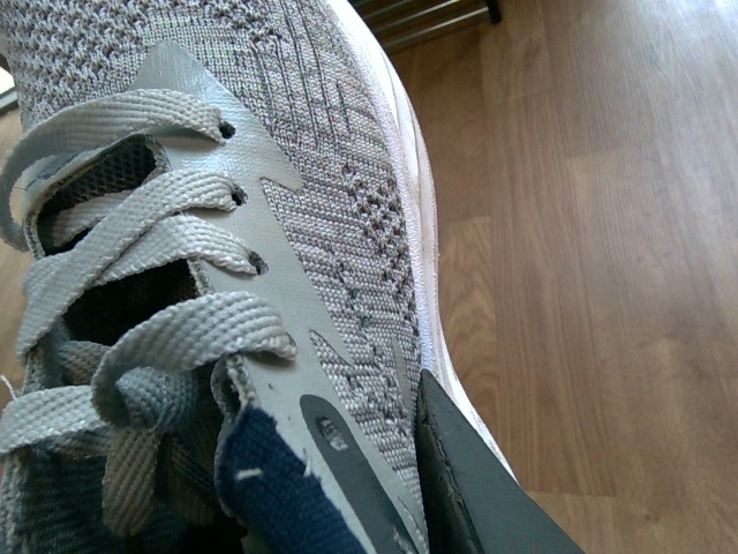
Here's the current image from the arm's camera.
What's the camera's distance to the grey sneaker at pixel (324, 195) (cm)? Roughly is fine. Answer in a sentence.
The z-distance from the camera to the grey sneaker at pixel (324, 195) is 9 cm.
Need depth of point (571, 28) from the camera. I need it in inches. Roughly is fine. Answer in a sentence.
Seen from the camera, point (571, 28) lies at a depth of 27 in.
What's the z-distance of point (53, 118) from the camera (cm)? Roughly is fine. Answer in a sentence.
Along the camera's viewing axis, point (53, 118) is 8 cm out.
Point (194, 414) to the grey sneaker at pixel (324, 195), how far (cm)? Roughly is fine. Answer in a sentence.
The Euclidean distance from point (194, 414) to the grey sneaker at pixel (324, 195) measures 4 cm.
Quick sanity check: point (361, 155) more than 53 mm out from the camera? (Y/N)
Y.
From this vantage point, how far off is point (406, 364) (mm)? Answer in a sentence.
From where the picture was taken, point (406, 364) is about 86 mm away.
